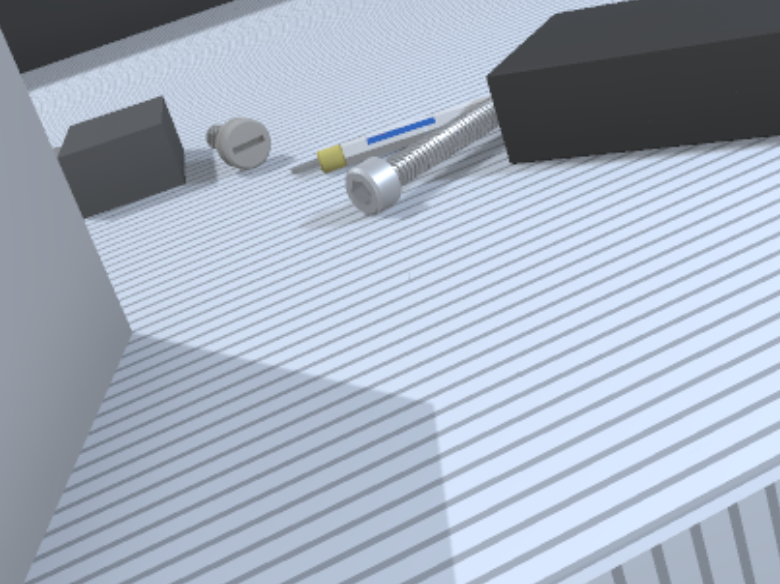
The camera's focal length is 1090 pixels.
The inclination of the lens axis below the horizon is 24°.
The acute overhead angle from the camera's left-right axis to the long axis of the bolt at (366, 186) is 44°.
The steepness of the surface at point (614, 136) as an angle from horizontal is 90°.
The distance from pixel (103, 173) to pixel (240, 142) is 64 millimetres.
